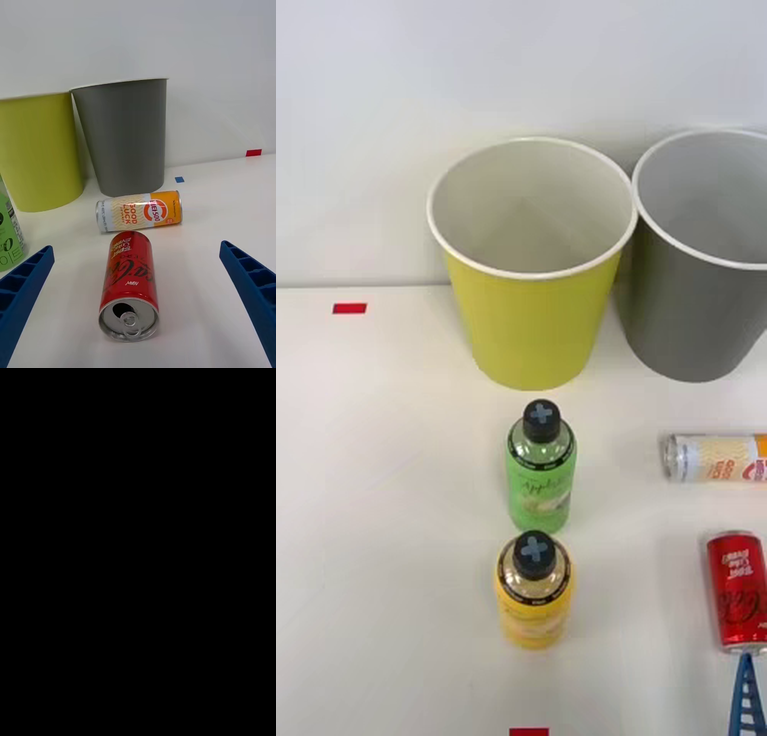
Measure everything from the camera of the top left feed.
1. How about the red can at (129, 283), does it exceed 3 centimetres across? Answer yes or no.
yes
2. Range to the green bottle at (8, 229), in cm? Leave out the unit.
30.6
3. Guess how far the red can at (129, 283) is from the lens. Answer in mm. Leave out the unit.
195
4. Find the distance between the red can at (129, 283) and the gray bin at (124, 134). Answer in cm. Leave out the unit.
29.7
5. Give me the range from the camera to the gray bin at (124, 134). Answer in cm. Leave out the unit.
42.9
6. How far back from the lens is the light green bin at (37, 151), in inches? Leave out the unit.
16.8
